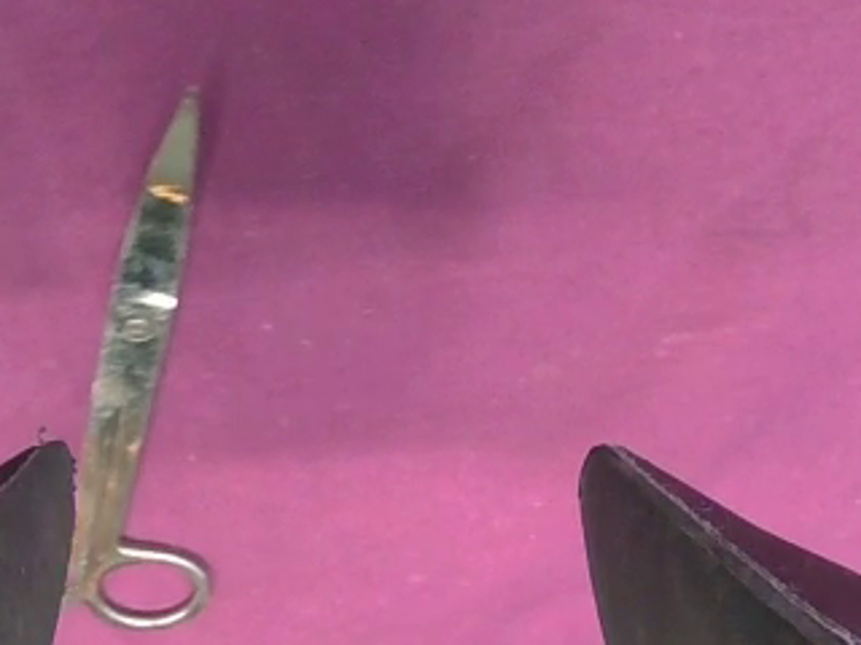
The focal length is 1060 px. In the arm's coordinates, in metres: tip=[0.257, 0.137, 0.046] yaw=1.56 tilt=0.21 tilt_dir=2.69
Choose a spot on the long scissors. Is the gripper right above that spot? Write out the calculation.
Long scissors: at (157, 245)
Spot straight below the gripper: (308, 310)
Offset right in the image ≈ -0.023 m
Offset up in the image ≈ 0.016 m
Image right, in the arm's axes = (cos(yaw), sin(yaw)) = (cos(1.56), sin(1.56)) = (0.011, 1.000)
Image up, in the arm's axes = (-sin(yaw), cos(yaw)) = (-1.000, 0.011)
Move = offset right · image right + offset up · image up = -0.023 · (0.011, 1.000) + 0.016 · (-1.000, 0.011) = (-0.016, -0.023) m
Target = tip + move = (0.257, 0.137) + (-0.016, -0.023) = (0.241, 0.114) m
Distance to move = √((-0.016)² + (-0.023)²) = 0.028 m
Lined up (within 0.02 m)? 0.028 ≥ 0.02, so no
